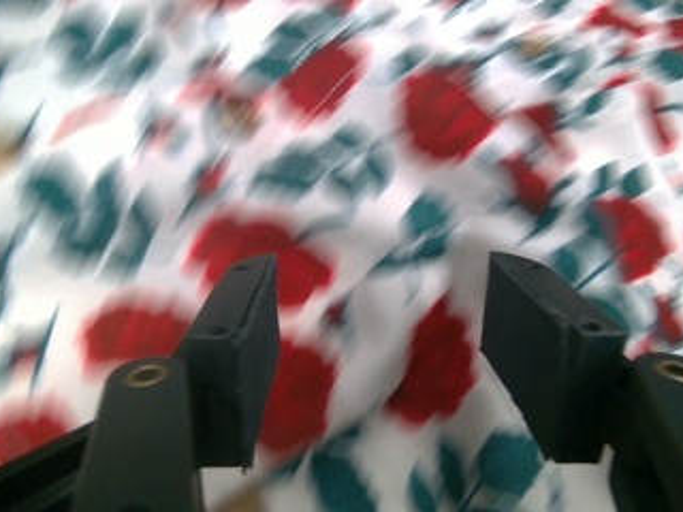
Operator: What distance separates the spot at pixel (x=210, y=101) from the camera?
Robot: The depth is 16 cm.
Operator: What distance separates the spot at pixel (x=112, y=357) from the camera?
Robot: The depth is 13 cm.
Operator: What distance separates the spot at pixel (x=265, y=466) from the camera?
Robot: The depth is 12 cm.
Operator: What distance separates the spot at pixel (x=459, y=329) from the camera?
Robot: The depth is 15 cm.
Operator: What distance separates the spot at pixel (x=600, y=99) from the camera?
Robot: The depth is 19 cm.
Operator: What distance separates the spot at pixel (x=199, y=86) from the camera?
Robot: The depth is 16 cm.
